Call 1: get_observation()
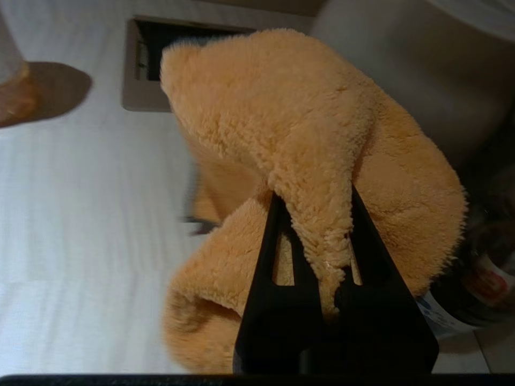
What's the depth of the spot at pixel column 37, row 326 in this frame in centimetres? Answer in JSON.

{"result_cm": 21.5}

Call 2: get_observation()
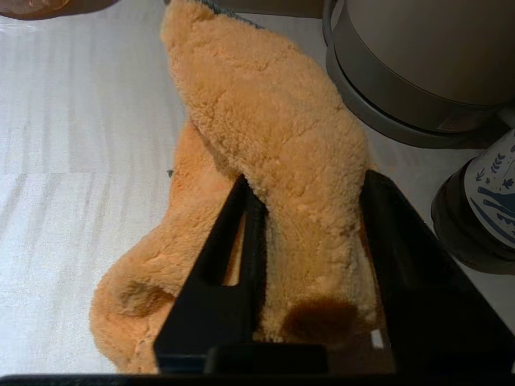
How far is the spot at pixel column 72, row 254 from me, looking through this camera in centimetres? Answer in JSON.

{"result_cm": 18.4}

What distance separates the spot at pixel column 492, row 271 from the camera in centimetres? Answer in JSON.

{"result_cm": 20.3}

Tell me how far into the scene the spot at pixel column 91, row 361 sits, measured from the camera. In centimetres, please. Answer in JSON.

{"result_cm": 16.3}

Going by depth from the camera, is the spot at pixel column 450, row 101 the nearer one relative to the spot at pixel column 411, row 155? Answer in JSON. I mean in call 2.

{"result": true}

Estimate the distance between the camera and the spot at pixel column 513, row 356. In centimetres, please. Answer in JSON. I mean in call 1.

{"result_cm": 22.9}

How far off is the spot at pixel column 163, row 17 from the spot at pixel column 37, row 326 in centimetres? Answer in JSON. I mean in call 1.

{"result_cm": 32.3}

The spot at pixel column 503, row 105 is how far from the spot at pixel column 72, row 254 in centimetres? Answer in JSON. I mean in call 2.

{"result_cm": 26.6}

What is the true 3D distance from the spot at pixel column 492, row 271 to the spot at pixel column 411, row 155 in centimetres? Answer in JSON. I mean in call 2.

{"result_cm": 9.1}

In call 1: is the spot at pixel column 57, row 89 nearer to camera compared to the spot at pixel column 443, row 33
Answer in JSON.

{"result": false}

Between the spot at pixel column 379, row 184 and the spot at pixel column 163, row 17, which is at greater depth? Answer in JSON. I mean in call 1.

{"result": "spot at pixel column 163, row 17"}

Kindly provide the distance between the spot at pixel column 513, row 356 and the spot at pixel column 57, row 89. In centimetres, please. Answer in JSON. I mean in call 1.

{"result_cm": 41.7}

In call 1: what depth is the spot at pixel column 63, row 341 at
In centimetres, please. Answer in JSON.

{"result_cm": 21.3}

